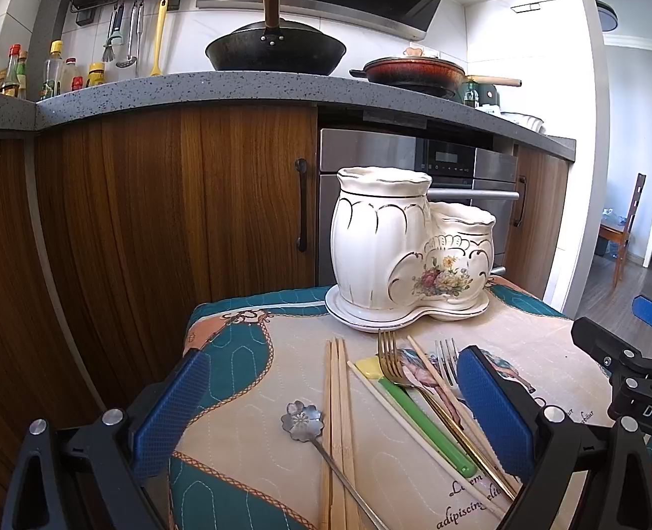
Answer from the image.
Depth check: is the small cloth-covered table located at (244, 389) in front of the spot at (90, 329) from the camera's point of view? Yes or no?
yes
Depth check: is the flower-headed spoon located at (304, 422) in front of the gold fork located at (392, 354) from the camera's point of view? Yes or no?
yes
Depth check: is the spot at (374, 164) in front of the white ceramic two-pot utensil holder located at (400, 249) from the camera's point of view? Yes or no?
no
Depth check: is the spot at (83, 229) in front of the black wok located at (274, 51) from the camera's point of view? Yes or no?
yes
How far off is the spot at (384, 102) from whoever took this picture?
18.2 inches
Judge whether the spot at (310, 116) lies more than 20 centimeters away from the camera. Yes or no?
yes
